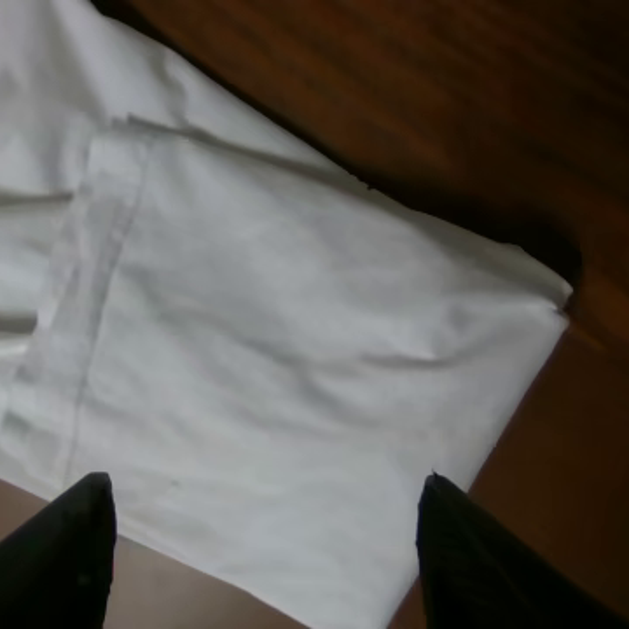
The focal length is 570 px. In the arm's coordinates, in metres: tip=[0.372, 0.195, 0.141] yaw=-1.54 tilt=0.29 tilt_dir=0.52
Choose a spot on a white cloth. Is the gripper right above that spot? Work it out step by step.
White cloth: at (88, 290)
Where the gripper would land: (317, 334)
Gap right in the picture ~ -0.102 m
Gap up in the picture ~ 0.016 m
Picture right, in the arm's axes = (cos(yaw), sin(yaw)) = (cos(-1.54), sin(-1.54)) = (0.031, -1.000)
Picture up, in the arm's axes = (-sin(yaw), cos(yaw)) = (1.000, 0.031)
Move = gap right * picture right + gap up * picture up = -0.102 * (0.031, -1.000) + 0.016 * (1.000, 0.031) = (0.013, 0.102) m
Goal = tip + move = (0.372, 0.195) + (0.013, 0.102) = (0.385, 0.297) m
Length of the move = sqrt(0.013**2 + 0.102**2) = 0.103 m
Lined up (within 0.02 m)? 0.103 >= 0.02, so no
